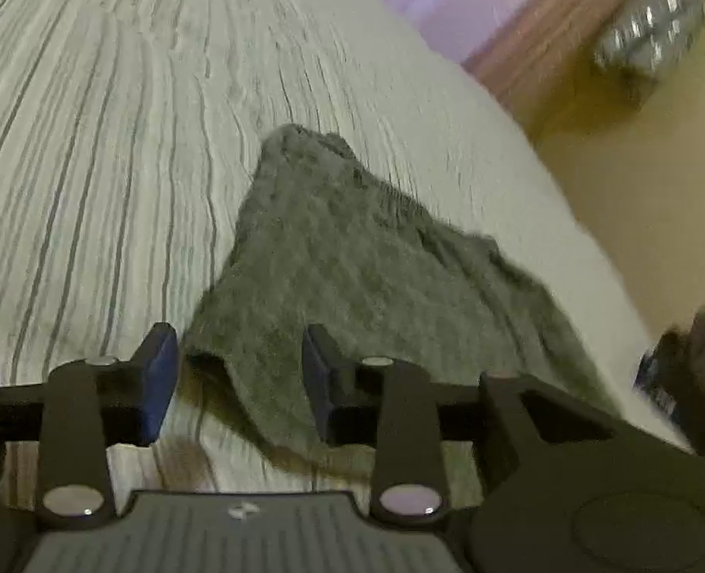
Relative to the camera, the point at (x=611, y=96) sits at a depth of 223.2 cm.
Relative to the camera, the point at (x=585, y=267) sits at a depth of 106.3 cm.
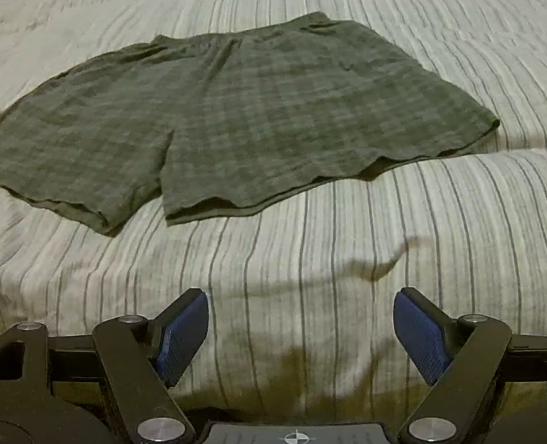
Relative to the camera, the point at (x=238, y=275) sits at a depth of 27.6 cm.
Relative to the camera, the point at (x=285, y=391) sits at a depth of 26.9 cm.
